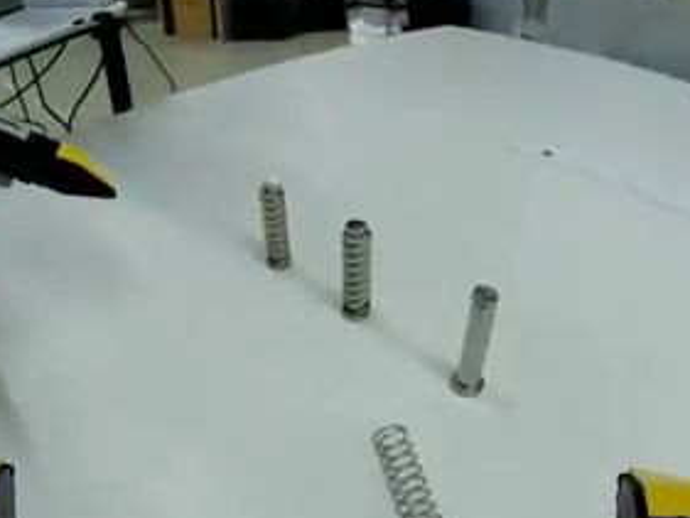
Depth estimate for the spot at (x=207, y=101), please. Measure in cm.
65.0
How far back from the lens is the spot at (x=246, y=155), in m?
0.489
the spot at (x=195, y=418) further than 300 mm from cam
nope
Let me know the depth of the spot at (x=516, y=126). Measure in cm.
55.8
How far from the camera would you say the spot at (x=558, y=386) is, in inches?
9.7
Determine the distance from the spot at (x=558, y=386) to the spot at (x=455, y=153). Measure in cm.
29.6
